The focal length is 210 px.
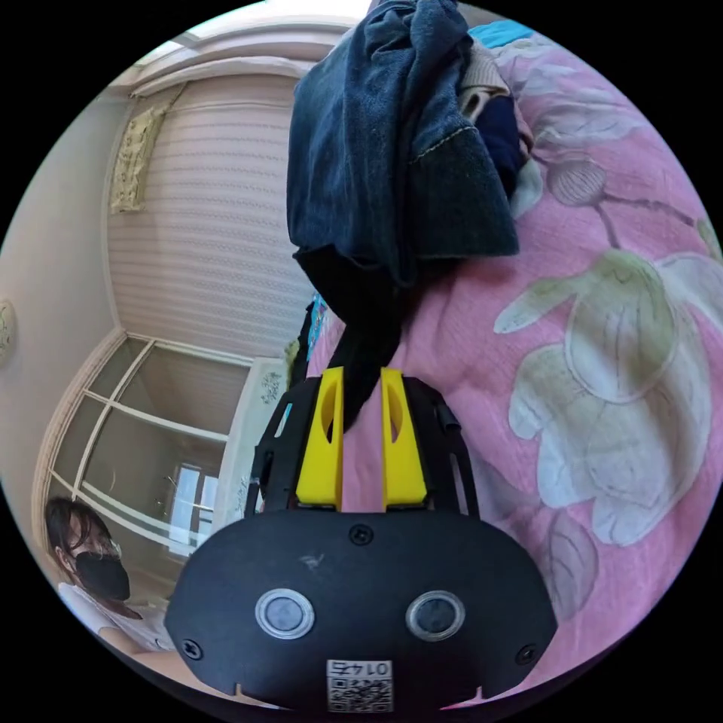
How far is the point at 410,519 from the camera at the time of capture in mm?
47

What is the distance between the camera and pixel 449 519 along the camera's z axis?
0.149ft
